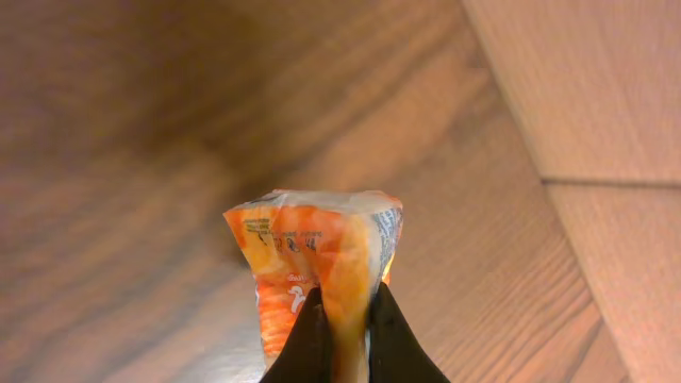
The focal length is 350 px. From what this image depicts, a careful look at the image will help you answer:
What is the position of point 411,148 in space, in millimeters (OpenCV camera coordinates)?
(42, -24, 198)

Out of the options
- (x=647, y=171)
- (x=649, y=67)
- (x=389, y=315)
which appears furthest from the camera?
(x=647, y=171)

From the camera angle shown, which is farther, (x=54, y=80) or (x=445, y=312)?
(x=445, y=312)

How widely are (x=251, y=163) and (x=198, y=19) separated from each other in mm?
68

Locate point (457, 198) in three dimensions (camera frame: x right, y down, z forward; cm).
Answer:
(7.3, 0.5, 21.1)

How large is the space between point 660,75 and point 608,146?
4.5 centimetres

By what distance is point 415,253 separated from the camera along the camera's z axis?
0.660 ft

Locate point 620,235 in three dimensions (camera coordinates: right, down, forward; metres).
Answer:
(0.176, 0.028, 0.212)

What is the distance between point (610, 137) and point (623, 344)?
0.19 meters

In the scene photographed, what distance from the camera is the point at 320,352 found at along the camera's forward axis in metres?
0.06

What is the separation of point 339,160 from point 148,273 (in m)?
0.10

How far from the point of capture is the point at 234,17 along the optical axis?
6.31 inches

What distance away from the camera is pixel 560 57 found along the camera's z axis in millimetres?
180

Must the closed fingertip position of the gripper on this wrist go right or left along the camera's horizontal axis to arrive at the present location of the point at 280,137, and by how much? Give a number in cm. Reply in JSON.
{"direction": "left", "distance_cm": 2.8}

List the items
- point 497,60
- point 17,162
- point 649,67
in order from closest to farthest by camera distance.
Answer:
point 17,162 → point 649,67 → point 497,60

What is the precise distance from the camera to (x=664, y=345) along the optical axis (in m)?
0.24

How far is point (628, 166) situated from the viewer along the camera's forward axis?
0.604ft

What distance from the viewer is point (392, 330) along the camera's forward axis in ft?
0.23

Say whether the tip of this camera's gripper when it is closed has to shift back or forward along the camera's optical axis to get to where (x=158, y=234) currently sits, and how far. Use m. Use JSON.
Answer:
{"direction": "forward", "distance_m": 0.055}

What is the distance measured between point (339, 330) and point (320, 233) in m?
0.02

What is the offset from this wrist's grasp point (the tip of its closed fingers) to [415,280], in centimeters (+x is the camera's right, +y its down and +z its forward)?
(4.6, 1.8, 10.7)

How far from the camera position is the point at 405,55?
0.20m

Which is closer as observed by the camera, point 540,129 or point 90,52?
point 90,52

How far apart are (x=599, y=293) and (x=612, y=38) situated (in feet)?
0.62

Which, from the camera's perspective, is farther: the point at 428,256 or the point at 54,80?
the point at 428,256

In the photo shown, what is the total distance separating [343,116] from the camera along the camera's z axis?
18.2cm

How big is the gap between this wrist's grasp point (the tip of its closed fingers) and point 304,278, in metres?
0.01
